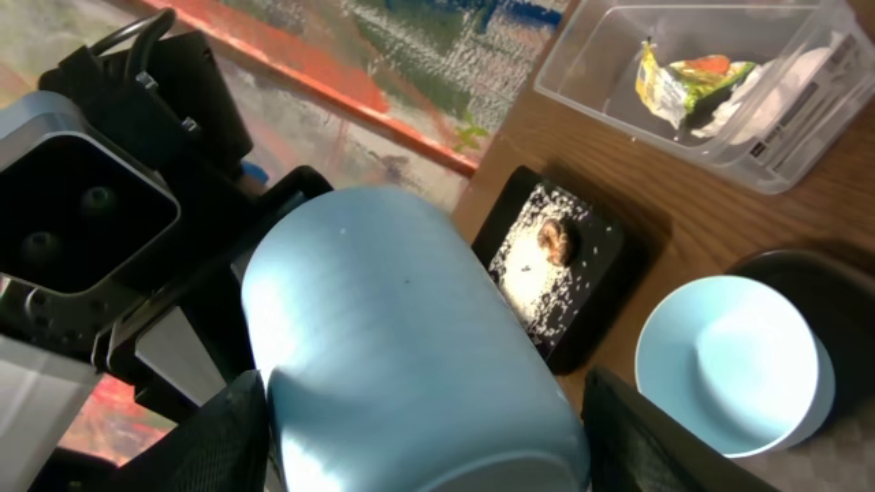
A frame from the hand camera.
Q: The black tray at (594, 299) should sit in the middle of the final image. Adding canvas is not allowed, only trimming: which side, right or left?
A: left
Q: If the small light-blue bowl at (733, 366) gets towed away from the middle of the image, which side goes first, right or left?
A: right
